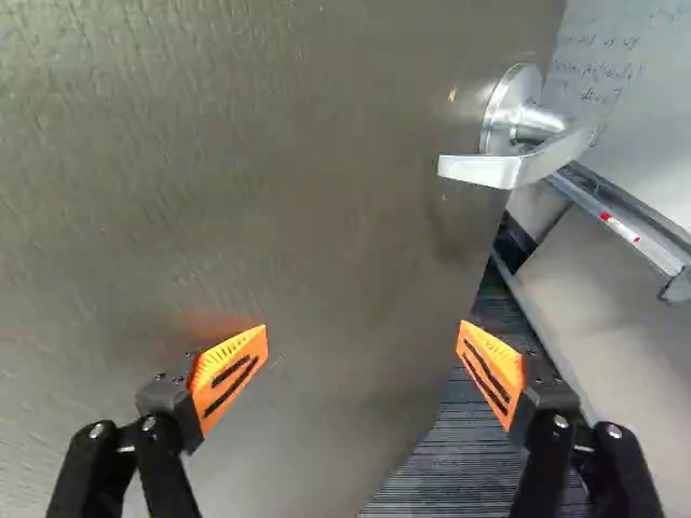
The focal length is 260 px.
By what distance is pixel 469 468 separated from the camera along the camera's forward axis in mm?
825

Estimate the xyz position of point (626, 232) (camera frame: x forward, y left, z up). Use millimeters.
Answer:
(591, -638, 88)

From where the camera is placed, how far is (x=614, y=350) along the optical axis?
0.812 m

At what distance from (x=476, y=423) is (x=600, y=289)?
635 mm

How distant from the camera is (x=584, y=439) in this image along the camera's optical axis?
0.100m

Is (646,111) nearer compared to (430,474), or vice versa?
(646,111)

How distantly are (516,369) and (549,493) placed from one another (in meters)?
0.058

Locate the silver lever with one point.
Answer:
(517, 162)

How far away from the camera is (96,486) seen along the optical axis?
0.079 meters

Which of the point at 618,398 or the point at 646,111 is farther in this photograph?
the point at 618,398

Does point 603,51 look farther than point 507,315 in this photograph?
No

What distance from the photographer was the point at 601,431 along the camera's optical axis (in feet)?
0.323

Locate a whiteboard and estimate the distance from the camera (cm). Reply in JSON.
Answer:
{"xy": [637, 97], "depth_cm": 59.9}

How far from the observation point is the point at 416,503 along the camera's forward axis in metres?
0.775

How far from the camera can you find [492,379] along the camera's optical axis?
0.448ft

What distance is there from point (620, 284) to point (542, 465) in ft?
3.477

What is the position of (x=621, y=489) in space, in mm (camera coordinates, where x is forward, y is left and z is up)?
(78, -86, -71)

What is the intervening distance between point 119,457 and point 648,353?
1126 millimetres

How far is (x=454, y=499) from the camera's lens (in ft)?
2.537
